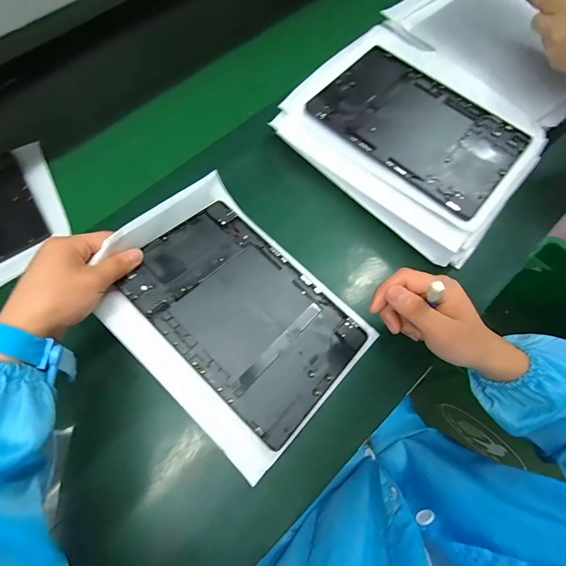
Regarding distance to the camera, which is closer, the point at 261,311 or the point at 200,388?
the point at 200,388

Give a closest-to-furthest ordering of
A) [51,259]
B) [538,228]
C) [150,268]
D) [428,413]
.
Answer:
[51,259], [150,268], [538,228], [428,413]

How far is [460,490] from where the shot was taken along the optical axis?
1.061 feet

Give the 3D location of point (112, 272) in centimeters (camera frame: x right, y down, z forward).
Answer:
(-15.7, -1.0, 30.2)

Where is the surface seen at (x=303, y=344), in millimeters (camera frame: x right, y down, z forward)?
(22, 64, 346)

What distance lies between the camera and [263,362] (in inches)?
12.79

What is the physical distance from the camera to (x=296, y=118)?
409 millimetres

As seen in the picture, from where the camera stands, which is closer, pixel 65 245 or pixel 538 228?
pixel 65 245

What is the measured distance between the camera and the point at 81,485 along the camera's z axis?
320 mm

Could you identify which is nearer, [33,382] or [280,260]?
[33,382]

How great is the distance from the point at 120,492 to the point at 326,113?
47.2cm

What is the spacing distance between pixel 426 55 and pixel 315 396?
0.450m

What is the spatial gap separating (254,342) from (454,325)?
0.597ft

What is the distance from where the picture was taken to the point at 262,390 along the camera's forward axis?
0.316m

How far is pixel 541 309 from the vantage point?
666mm

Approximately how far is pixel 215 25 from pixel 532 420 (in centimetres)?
77.6

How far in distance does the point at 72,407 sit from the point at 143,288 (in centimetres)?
14.6

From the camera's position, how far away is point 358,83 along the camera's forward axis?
0.424m

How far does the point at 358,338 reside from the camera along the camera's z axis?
1.175ft

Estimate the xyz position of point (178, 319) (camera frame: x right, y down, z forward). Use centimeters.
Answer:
(-10.2, 3.6, 32.3)

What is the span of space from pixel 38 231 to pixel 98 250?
0.166 meters

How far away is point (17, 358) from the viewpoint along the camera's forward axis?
0.235m

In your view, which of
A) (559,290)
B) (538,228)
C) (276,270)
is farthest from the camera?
(559,290)
